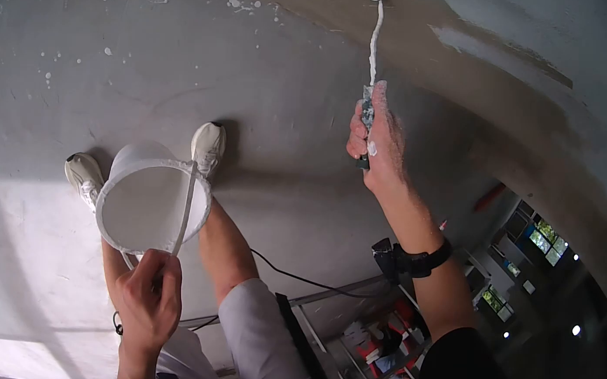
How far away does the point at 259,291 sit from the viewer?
49.4cm

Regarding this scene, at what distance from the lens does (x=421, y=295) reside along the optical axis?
35.3cm

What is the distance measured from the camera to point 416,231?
12.85 inches

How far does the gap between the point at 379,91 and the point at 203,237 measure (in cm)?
52.3

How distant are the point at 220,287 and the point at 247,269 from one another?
7.5 cm

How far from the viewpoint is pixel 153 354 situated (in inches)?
8.98

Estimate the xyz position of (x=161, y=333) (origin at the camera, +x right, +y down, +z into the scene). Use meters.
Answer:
(-0.150, 0.154, 0.229)

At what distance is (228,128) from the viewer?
851mm

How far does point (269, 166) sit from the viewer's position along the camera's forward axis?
1.050 m

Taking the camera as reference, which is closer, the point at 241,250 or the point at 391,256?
the point at 391,256

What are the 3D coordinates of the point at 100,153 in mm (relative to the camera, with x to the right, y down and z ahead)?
(-617, -128, 651)

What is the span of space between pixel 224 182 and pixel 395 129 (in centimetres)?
76.7

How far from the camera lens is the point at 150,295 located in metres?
0.228

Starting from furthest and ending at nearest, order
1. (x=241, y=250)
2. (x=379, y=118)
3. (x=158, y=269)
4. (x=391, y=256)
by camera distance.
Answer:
(x=241, y=250), (x=391, y=256), (x=379, y=118), (x=158, y=269)

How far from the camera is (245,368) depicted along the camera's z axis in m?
0.407

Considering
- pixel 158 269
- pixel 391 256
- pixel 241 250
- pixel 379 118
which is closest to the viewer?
pixel 158 269

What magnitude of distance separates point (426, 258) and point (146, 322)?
34.8 cm

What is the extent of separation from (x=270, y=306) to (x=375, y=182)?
12.40 inches

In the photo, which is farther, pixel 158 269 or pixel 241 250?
pixel 241 250

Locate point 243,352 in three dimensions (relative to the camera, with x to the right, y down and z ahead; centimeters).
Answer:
(-10.3, 29.8, 41.6)

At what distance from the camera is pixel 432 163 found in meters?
1.912

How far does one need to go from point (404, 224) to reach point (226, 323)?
0.370m
